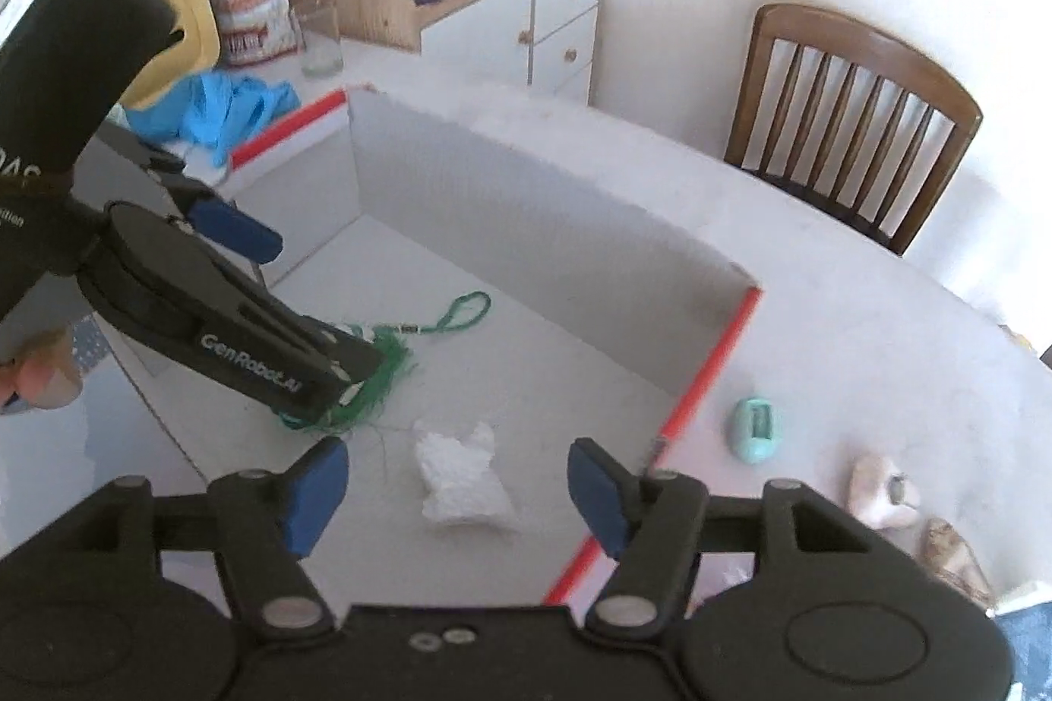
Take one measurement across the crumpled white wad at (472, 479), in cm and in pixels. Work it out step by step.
Physical size ≈ 3.7 cm
Edge pixels: (425, 487), (498, 475)
Apparent size = √((498 − 425)² + (487 − 475)²) = 74 px
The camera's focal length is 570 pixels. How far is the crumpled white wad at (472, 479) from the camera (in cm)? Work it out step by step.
Depth = focal length × physical size / apparent size = 570 × 3.7 / 74 = 28.5 cm
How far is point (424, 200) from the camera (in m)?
0.36
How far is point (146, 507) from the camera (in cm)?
7.4
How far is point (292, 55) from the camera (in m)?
0.61
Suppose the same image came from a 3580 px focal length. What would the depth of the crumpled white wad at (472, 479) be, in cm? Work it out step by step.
Depth = focal length × physical size / apparent size = 3580 × 3.7 / 74 = 179.0 cm
